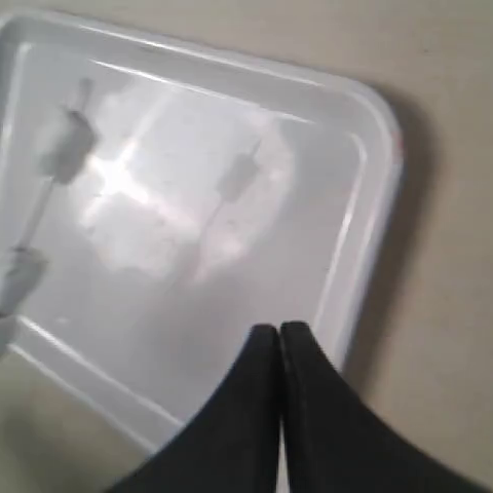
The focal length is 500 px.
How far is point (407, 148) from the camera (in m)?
0.193
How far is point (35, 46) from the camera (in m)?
0.298
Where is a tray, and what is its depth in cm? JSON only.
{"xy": [227, 207], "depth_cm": 23.4}
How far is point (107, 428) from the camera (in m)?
0.276
